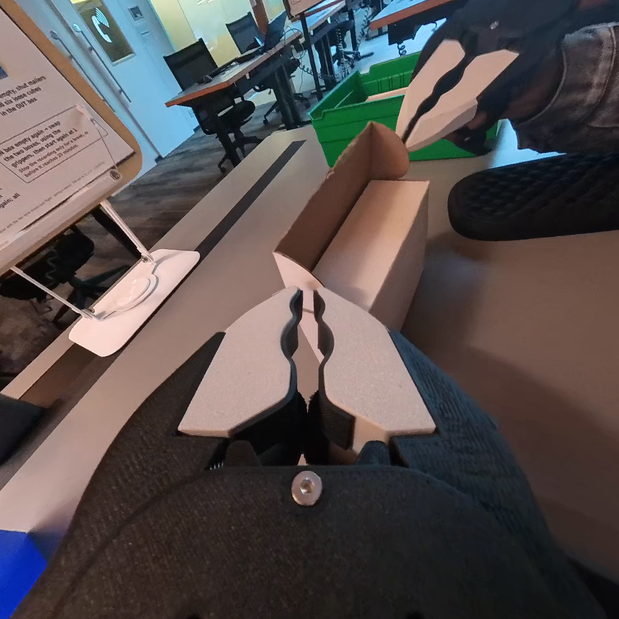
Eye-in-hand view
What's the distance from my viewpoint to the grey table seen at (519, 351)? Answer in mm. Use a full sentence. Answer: Measured from the camera, the grey table seen at (519, 351) is 211 millimetres away.
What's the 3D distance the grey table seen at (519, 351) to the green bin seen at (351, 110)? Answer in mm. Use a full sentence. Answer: The vector from the grey table seen at (519, 351) to the green bin seen at (351, 110) has a length of 422 millimetres.
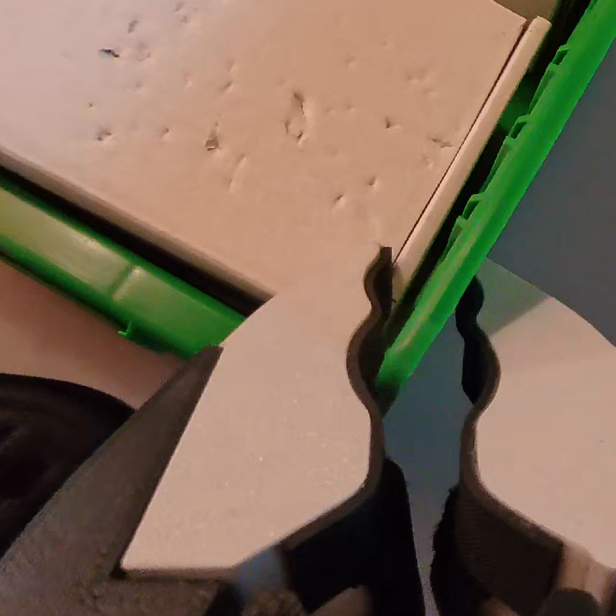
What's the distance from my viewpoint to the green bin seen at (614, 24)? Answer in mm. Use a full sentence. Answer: Measured from the camera, the green bin seen at (614, 24) is 112 millimetres away.
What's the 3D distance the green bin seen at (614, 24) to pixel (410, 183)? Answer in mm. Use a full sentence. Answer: The vector from the green bin seen at (614, 24) to pixel (410, 183) has a length of 59 millimetres.
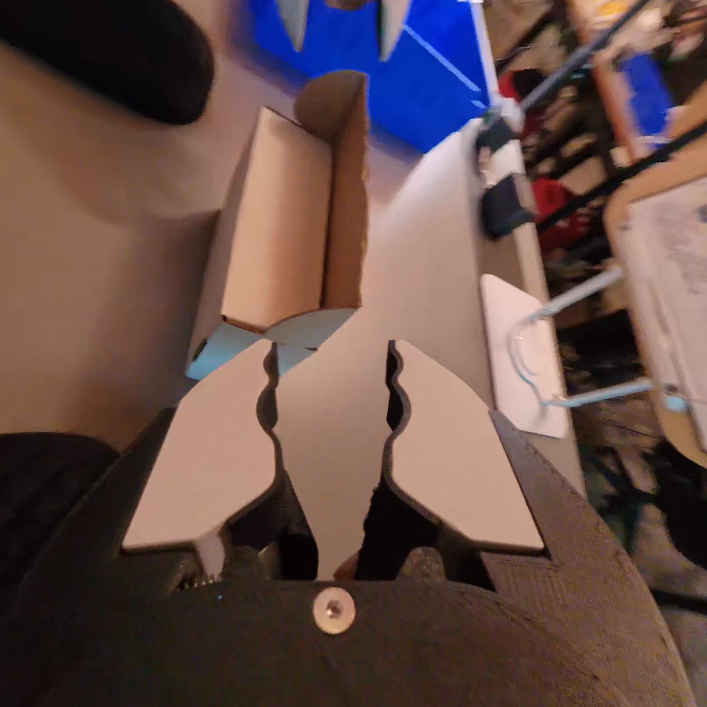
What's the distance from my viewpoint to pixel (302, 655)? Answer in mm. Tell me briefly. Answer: Measured from the camera, pixel (302, 655) is 44 millimetres away.
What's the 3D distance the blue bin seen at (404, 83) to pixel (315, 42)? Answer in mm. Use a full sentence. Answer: The vector from the blue bin seen at (404, 83) to pixel (315, 42) has a length of 112 millimetres.
